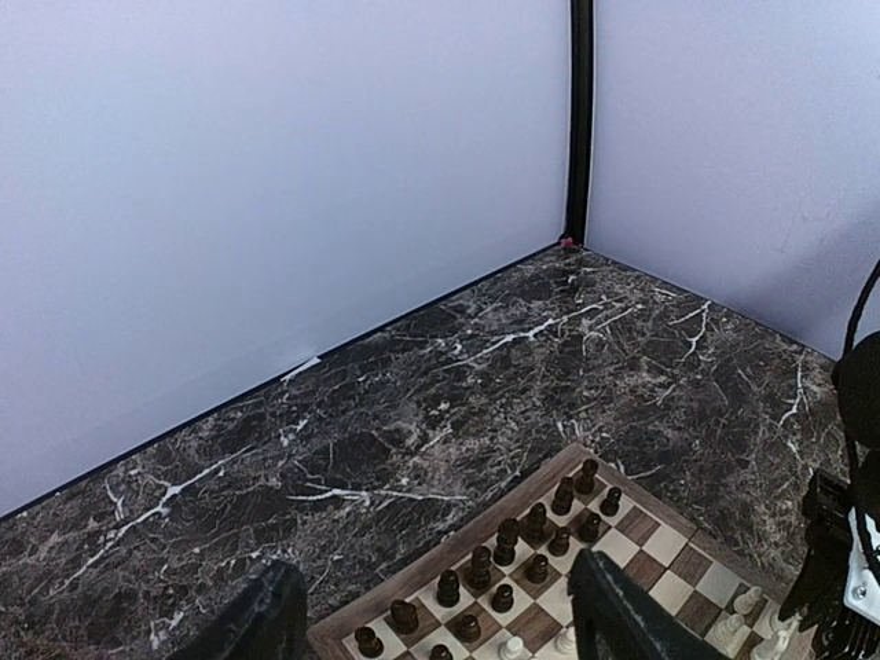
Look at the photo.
To aim straight at the white pawn at (744,604), how far up or down in the tool frame should the gripper travel? -> Down: 20.1 cm.
Does the board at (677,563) lie closer than 20 cm to the tips of the claw? (Y/N) -> N.
Right or left: which way to slide the gripper toward the white pawn at (744,604)? -> Right.
Tool tip moves 17 cm along its heading. Still short of the white pawn at (744,604) afterwards? (Y/N) -> N.
